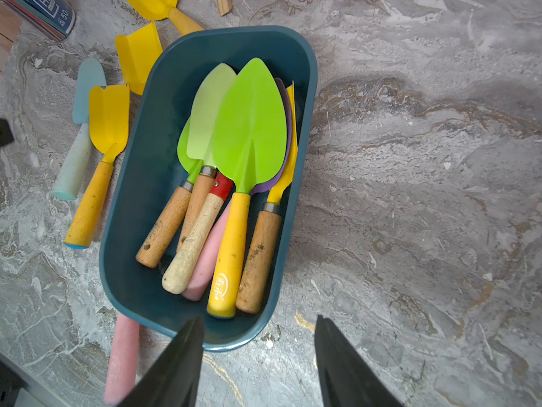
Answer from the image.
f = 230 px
1. I need to know which of pixel 213,63 and pixel 348,299 is farther from the camera.
pixel 213,63
2. How far off is pixel 235,288 from whoever took this picture?
8 inches
3. What's the range from the camera to pixel 154,223?
9 inches
4. I want to know how far pixel 445,220 is from the camera.
8 inches
